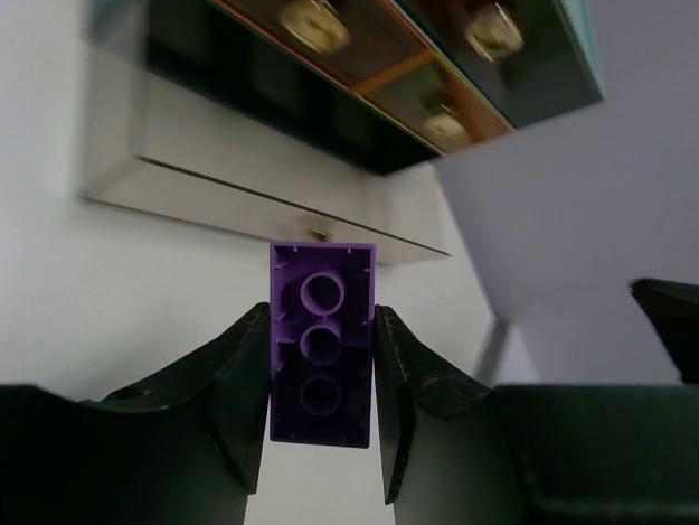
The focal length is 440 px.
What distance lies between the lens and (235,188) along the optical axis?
257mm

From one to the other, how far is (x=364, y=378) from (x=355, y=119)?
29.8 centimetres

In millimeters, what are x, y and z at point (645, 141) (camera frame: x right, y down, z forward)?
(386, -157, 576)

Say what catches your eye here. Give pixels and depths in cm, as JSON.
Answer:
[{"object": "purple brick", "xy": [322, 341], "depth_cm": 13.5}]

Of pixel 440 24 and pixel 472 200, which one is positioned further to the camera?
pixel 472 200

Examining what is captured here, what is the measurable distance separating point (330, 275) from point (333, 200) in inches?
12.45

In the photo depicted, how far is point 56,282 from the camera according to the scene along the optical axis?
23.3cm

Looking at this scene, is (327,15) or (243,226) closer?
(327,15)

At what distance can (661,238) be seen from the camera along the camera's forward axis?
624mm

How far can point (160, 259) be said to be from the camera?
28.3 cm

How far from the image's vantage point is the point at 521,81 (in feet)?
1.126

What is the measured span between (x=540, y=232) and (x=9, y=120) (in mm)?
674

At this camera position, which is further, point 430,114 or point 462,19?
point 430,114

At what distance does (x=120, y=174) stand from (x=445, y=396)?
223 millimetres

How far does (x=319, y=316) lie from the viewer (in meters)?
0.134

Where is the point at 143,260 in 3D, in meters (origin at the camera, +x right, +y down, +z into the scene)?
(-0.130, -0.001, 0.274)

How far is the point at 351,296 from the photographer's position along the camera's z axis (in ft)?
0.438

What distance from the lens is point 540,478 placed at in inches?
1.25
